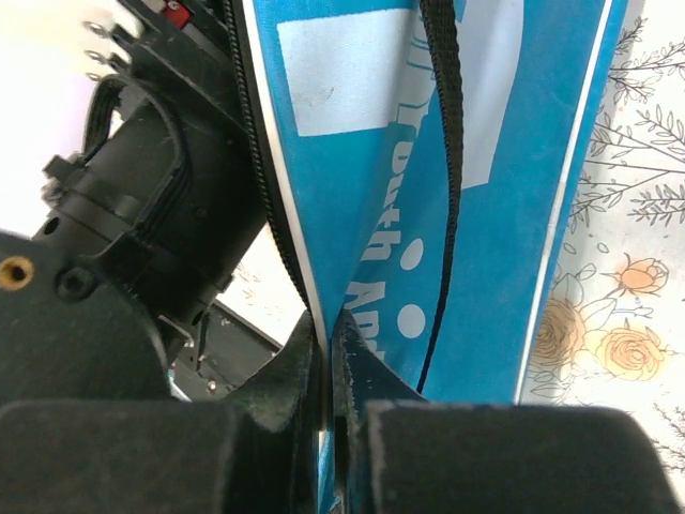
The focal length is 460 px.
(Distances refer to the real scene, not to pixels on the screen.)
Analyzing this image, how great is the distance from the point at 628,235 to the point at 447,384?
12.0 cm

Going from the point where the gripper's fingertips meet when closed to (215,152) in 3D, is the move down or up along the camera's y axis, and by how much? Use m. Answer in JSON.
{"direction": "up", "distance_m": 0.050}

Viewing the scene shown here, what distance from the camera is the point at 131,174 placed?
12.8 centimetres

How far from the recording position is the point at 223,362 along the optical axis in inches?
18.36

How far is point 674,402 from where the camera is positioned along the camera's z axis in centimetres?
21.9

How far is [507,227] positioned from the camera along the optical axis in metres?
0.191

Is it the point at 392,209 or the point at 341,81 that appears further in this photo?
the point at 392,209

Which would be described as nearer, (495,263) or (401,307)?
(401,307)

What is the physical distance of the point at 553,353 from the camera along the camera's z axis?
254 millimetres

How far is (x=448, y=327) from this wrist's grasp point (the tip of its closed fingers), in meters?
0.059

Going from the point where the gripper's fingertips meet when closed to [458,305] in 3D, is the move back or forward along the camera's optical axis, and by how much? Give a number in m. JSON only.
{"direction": "forward", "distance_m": 0.035}

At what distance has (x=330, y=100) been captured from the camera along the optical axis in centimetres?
11.3

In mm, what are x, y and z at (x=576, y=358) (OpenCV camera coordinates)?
(124, 54, 246)

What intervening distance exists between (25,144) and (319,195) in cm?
70.0

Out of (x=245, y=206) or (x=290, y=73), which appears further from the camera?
(x=245, y=206)

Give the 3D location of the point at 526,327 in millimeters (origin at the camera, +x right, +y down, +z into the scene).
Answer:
(81, 31, 207)

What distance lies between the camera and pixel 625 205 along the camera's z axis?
8.93 inches

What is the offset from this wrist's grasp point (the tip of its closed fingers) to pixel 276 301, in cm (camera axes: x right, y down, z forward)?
(-5.3, 1.9, 25.8)

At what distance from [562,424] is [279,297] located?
37.8cm

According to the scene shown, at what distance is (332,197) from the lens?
0.393ft

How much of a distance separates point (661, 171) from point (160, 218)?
21.9 cm

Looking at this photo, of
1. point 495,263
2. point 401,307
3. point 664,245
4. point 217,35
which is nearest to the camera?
point 217,35

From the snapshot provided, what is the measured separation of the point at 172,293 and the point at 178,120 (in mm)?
50

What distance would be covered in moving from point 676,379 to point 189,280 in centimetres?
22.4

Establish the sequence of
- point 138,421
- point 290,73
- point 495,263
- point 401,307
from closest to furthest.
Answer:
point 138,421
point 290,73
point 401,307
point 495,263

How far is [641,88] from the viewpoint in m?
0.219

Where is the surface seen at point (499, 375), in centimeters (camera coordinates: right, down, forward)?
(6.9, 5.2, 20.4)
